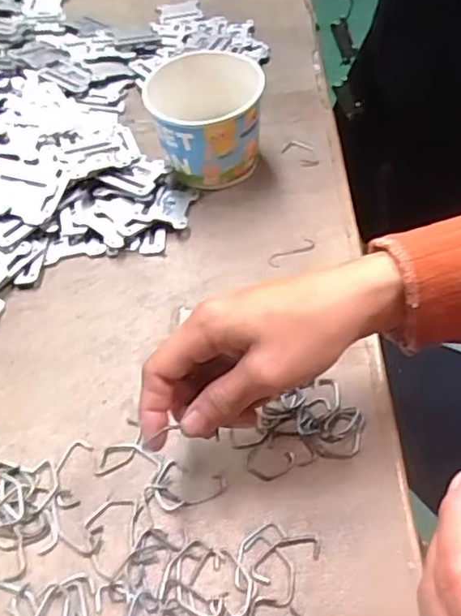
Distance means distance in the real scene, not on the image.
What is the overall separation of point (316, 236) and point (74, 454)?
8.98 inches

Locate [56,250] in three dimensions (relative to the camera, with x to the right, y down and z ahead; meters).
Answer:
(-0.132, -0.044, 0.455)

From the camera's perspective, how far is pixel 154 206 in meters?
0.465

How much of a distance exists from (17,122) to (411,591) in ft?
1.434

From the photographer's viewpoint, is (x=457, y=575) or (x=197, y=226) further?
(x=197, y=226)

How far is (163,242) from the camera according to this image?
453 millimetres

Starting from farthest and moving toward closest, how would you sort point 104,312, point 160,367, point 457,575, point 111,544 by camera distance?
point 104,312 > point 111,544 > point 160,367 > point 457,575

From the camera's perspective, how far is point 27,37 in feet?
2.019

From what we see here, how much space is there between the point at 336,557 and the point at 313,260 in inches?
8.05

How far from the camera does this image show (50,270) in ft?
1.468

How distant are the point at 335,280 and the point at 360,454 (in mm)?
122

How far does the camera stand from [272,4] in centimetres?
65.7

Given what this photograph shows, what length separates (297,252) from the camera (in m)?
0.443

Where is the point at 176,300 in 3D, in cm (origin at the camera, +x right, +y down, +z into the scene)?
(-3.8, -0.6, 42.3)

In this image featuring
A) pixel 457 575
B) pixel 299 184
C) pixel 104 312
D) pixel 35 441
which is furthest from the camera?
pixel 299 184

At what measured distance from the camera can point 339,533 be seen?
1.071 feet

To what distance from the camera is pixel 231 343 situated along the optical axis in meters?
0.284

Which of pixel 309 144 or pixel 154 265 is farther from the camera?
pixel 309 144

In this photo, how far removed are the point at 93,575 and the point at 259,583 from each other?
0.087 meters

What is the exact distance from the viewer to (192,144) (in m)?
0.444

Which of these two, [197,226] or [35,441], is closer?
[35,441]

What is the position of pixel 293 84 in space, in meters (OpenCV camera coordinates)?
(0.061, -0.216, 0.564)

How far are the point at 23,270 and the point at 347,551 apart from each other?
291 mm
